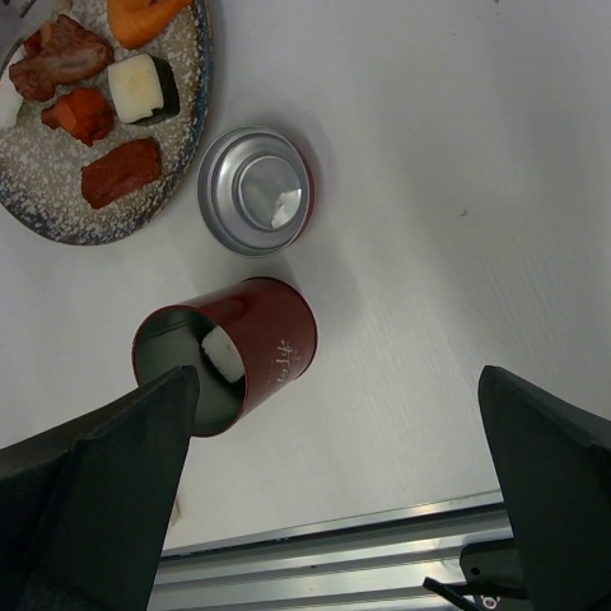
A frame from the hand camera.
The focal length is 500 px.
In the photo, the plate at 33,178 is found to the left of the gripper.
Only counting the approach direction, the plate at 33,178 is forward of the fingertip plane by 285 millimeters.
